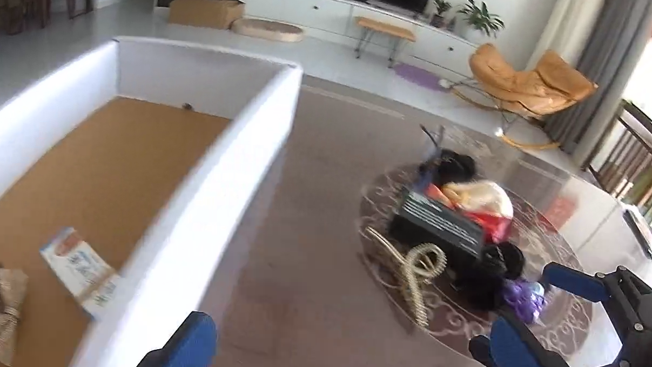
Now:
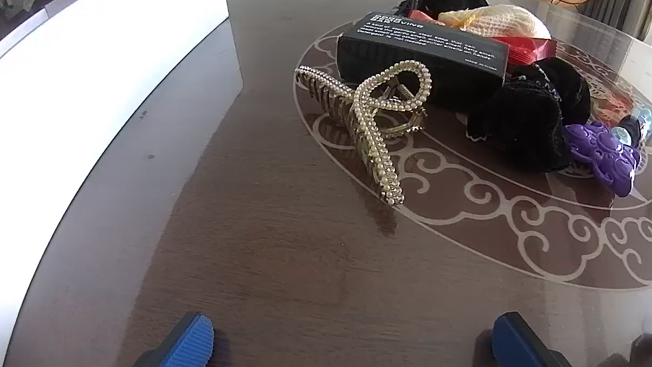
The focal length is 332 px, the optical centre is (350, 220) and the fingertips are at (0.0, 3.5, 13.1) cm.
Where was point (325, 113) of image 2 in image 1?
[379, 259]
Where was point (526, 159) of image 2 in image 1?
[480, 304]
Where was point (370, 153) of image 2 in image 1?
[412, 298]
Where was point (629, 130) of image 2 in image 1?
[543, 285]
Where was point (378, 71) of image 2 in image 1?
[414, 243]
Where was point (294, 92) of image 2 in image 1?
[358, 237]
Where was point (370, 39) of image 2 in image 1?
[411, 219]
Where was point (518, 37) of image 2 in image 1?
[491, 215]
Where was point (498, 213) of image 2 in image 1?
[462, 330]
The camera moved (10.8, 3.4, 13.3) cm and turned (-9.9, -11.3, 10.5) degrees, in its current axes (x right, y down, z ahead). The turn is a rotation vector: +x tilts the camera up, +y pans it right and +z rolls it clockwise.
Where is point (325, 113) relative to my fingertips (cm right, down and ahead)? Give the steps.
Match in image 1: (379, 259)
Lens distortion: small
Without the rotation = (379, 259) rotated by (9.9, 11.3, -10.5) degrees = (448, 190)
Shift in x = 448 − 325 = 123 px
Pixels from centre = 448 − 350 = 98 px
Depth = (focal length × move right − pixels from centre × move ahead) ÷ shift = (332 × 10.8 − 98 × 13.3) ÷ 123 = (3585.6 − 1303.4) ÷ 123 = 2282.2 ÷ 123 = 18.6 cm
Right of the camera ≈ -1.4 cm
Down from the camera ≈ -6.2 cm
From the fingertips = (right, down, depth) − fingertips = (-1.4, -6.2, 18.6) − (0.0, 3.5, 13.1) = (-1.4, -9.7, 5.5) cm
If I closed now, would that point be between the fingertips? no
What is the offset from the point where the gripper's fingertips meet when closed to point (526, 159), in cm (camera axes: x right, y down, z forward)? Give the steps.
Match in image 1: (480, 304)
Lens distortion: too large to triangulate
Depth ≈ 15.2 cm
Right of the camera ≈ 9.1 cm
Down from the camera ≈ -3.1 cm
From the fingertips = (right, down, depth) − fingertips = (9.1, -3.1, 15.2) − (0.0, 3.5, 13.1) = (9.1, -6.6, 2.1) cm
If I closed now, would that point be between the fingertips? no
